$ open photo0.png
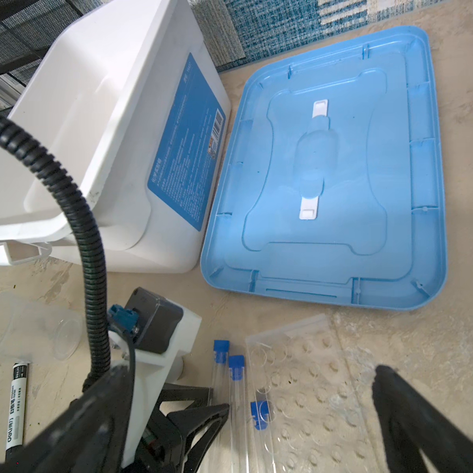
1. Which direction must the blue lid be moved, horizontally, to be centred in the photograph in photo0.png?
Left.
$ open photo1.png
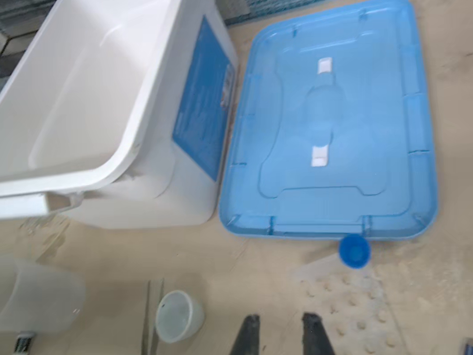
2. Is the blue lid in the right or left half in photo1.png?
Right.
